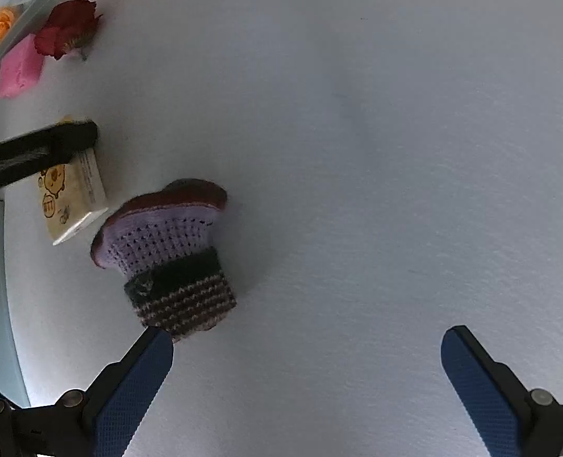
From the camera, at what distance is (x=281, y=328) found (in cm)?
17.4

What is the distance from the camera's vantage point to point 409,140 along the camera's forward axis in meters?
0.150

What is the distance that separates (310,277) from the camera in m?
0.169

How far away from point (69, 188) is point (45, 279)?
9.1cm

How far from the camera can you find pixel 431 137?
0.148 metres

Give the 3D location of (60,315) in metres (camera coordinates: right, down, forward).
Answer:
(-0.172, 0.064, 0.198)

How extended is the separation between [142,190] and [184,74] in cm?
6.7

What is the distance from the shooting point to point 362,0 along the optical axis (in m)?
0.139

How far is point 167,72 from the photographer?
0.155 m

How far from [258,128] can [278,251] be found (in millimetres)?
65

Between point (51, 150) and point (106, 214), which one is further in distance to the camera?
point (106, 214)

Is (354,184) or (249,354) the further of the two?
(249,354)

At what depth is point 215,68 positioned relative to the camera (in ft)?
0.498

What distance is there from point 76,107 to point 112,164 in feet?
0.200

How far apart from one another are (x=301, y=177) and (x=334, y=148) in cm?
2.2

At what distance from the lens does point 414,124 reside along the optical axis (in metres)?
0.148

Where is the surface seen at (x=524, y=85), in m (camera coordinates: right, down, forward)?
(0.135, -0.084, 0.130)

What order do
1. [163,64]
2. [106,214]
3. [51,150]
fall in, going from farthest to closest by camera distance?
[106,214] > [163,64] > [51,150]

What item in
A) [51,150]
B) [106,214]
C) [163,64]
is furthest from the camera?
[106,214]

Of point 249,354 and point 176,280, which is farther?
point 249,354

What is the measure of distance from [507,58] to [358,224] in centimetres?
13.3

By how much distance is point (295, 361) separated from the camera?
0.174m

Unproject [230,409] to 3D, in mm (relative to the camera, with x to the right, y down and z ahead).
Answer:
(-35, 119, 186)
